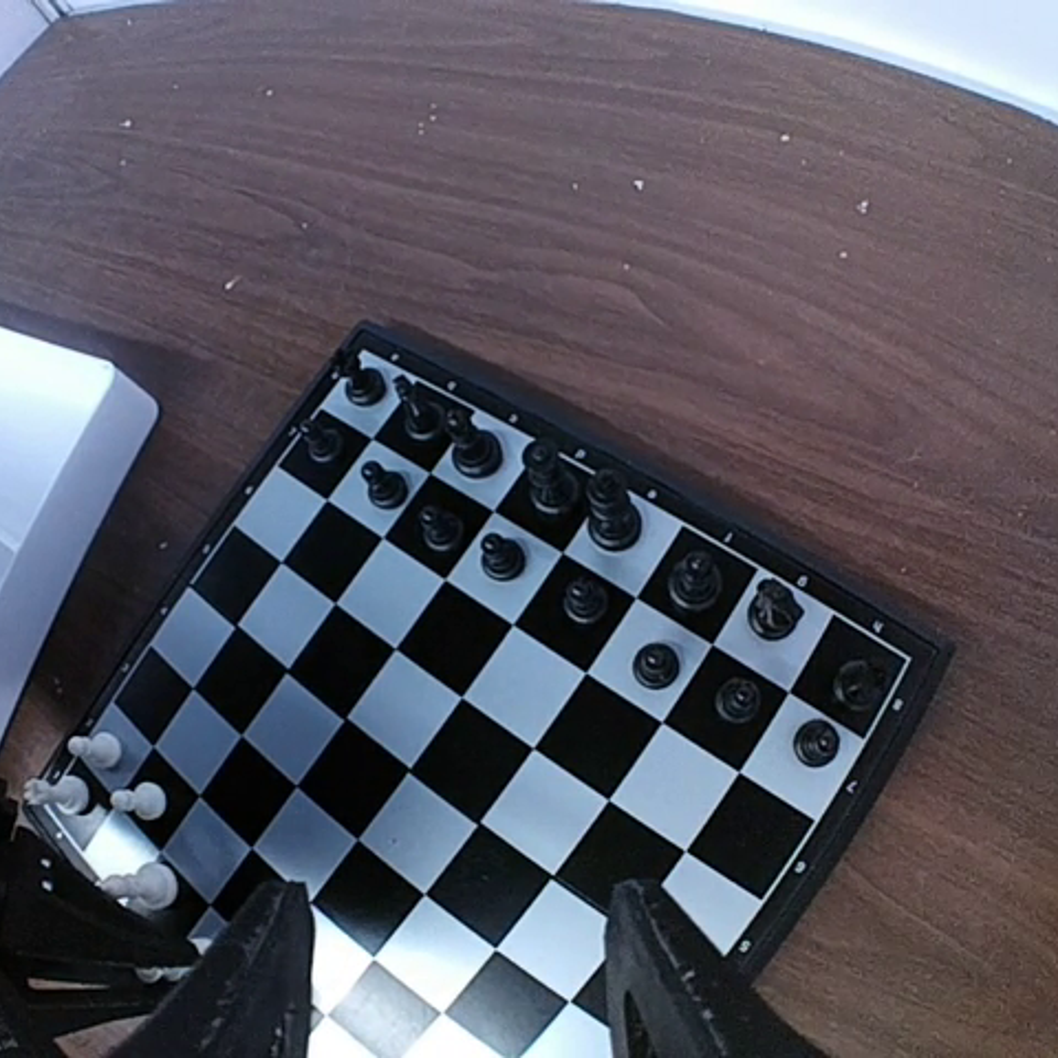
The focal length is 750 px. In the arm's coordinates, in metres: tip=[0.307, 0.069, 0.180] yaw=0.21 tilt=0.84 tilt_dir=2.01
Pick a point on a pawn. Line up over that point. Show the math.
Pawn: at (384, 483)
Spot straight below the gripper: (578, 860)
Error right in the picture ≈ -0.066 m
Error up in the picture ≈ 0.143 m
Picture right, in the arm's axes = (cos(yaw), sin(yaw)) = (cos(0.21), sin(0.21)) = (0.978, 0.208)
Picture up, in the arm's axes = (-sin(yaw), cos(yaw)) = (-0.208, 0.978)
Move = error right × picture right + error up × picture up = -0.066 × (0.978, 0.208) + 0.143 × (-0.208, 0.978) = (-0.094, 0.126) m
New position = tip + move = (0.307, 0.069) + (-0.094, 0.126) = (0.213, 0.195) m
Distance to move = √((-0.094)² + 0.126²) = 0.157 m
Lined up before moving (within 0.02 m)? 0.157 ≥ 0.02, so no
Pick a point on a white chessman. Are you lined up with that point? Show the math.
White chessman: at (144, 799)
Spot straight below the gripper: (578, 860)
Error right in the picture ≈ -0.172 m
Error up in the picture ≈ 0.020 m
Picture right, in the arm's axes = (cos(yaw), sin(yaw)) = (cos(0.21), sin(0.21)) = (0.978, 0.208)
Picture up, in the arm's axes = (-sin(yaw), cos(yaw)) = (-0.208, 0.978)
Move = error right × picture right + error up × picture up = -0.172 × (0.978, 0.208) + 0.020 × (-0.208, 0.978) = (-0.172, -0.016) m
New position = tip + move = (0.307, 0.069) + (-0.172, -0.016) = (0.135, 0.053) m
Distance to move = √((-0.172)² + (-0.016)²) = 0.173 m
Lined up (within 0.02 m)? 0.173 ≥ 0.02, so no
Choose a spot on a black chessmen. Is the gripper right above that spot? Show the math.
Black chessmen: at (776, 611)
Spot straight below the gripper: (578, 860)
Error right in the picture ≈ 0.074 m
Error up in the picture ≈ 0.076 m
Picture right, in the arm's axes = (cos(yaw), sin(yaw)) = (cos(0.21), sin(0.21)) = (0.978, 0.208)
Picture up, in the arm's axes = (-sin(yaw), cos(yaw)) = (-0.208, 0.978)
Move = error right × picture right + error up × picture up = 0.074 × (0.978, 0.208) + 0.076 × (-0.208, 0.978) = (0.057, 0.090) m
New position = tip + move = (0.307, 0.069) + (0.057, 0.090) = (0.364, 0.159) m
Distance to move = √(0.057² + 0.090²) = 0.107 m
Lined up (within 0.02 m)? 0.107 ≥ 0.02, so no
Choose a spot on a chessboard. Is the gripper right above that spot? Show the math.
Chessboard: at (463, 677)
Spot straight below the gripper: (578, 860)
Error right in the picture ≈ -0.037 m
Error up in the picture ≈ 0.066 m
Picture right, in the arm's axes = (cos(yaw), sin(yaw)) = (cos(0.21), sin(0.21)) = (0.978, 0.208)
Picture up, in the arm's axes = (-sin(yaw), cos(yaw)) = (-0.208, 0.978)
Move = error right × picture right + error up × picture up = -0.037 × (0.978, 0.208) + 0.066 × (-0.208, 0.978) = (-0.050, 0.057) m
New position = tip + move = (0.307, 0.069) + (-0.050, 0.057) = (0.257, 0.126) m
Distance to move = √((-0.050)² + 0.057²) = 0.076 m
Lined up (within 0.02 m)? 0.076 ≥ 0.02, so no
